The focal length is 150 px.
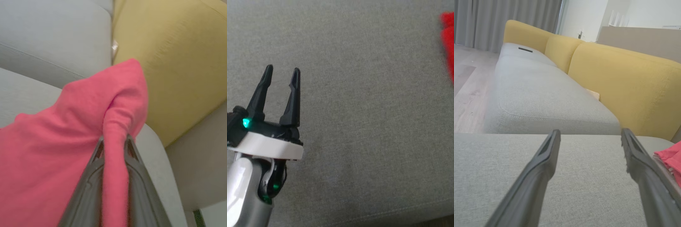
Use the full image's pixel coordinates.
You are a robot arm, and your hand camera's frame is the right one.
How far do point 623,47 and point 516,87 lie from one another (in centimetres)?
108.1

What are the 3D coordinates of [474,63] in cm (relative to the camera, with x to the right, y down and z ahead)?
(-120.4, -64.8, 219.4)

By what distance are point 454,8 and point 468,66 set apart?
163.7 cm

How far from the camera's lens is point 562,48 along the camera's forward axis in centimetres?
184.1

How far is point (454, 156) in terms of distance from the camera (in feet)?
0.859

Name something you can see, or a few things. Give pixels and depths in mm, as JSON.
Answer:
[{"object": "yellow backrest", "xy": [634, 85], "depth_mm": 746}]

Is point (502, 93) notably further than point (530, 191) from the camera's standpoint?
Yes

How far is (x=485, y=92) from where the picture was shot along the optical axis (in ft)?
4.777

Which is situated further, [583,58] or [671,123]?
[583,58]

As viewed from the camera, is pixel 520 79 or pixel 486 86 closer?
pixel 520 79

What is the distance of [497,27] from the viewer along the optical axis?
313.6cm

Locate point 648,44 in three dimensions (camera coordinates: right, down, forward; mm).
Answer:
(597, -514, 1084)

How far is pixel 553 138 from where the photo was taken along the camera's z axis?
9.6cm

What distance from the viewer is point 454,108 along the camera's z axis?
1090mm

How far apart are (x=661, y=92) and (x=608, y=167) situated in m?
0.501

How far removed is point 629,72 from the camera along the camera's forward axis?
792 millimetres

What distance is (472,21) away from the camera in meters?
2.992

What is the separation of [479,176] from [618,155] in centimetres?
28.3
